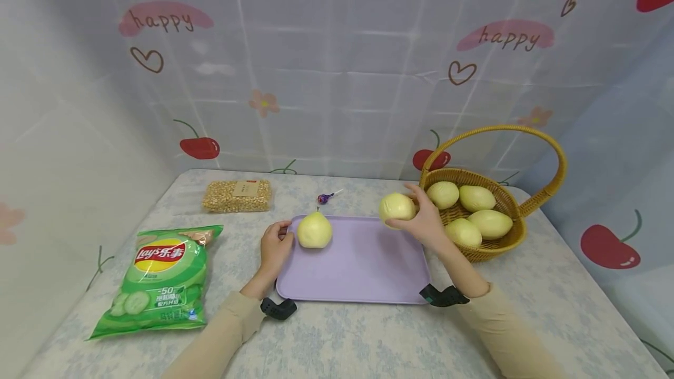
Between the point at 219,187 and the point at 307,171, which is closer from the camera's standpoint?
the point at 219,187

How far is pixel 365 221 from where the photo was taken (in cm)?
60.8

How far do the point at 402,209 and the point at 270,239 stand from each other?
271 mm

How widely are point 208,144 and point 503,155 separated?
77.9cm

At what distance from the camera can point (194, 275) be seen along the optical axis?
0.45 m

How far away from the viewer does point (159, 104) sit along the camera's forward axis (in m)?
0.56

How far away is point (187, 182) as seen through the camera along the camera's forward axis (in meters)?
0.70

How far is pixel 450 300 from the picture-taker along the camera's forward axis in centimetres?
40.8

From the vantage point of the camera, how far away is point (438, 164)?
0.68m

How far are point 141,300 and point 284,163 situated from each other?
0.45 metres

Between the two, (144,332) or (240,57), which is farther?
(240,57)

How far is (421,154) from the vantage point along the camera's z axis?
2.178 ft

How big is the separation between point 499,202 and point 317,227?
0.45 meters

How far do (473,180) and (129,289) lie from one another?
2.482 ft

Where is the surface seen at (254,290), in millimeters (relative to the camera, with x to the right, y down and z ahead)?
(-138, 192, 430)

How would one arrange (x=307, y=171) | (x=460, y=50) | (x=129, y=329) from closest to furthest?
(x=129, y=329)
(x=460, y=50)
(x=307, y=171)

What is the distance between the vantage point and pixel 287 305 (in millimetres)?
435

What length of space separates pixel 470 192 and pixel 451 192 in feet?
0.18

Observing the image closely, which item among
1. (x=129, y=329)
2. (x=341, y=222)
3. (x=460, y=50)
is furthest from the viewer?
(x=341, y=222)

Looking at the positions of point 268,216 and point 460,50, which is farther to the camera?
point 268,216

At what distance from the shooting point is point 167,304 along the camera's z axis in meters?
0.40

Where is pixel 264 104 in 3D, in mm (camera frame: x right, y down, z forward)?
(-160, -216, 573)

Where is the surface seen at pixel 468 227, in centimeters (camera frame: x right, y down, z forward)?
(27.6, 8.8, 51.8)
